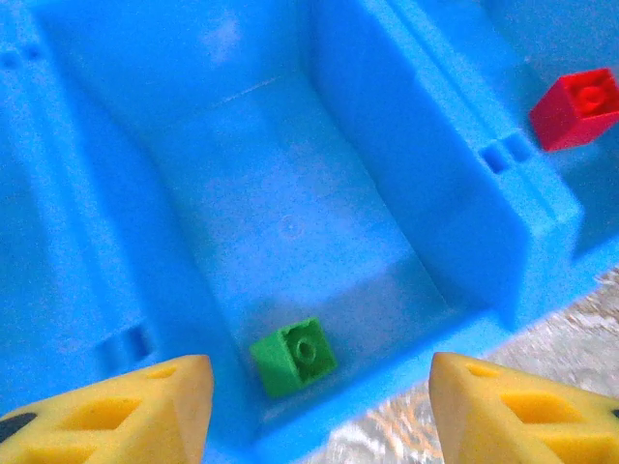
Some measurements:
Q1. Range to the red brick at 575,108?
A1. Close to 22.5 cm.

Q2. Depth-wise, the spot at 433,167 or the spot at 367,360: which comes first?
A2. The spot at 433,167 is closest.

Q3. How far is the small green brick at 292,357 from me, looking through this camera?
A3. Roughly 20.6 cm from the viewpoint.

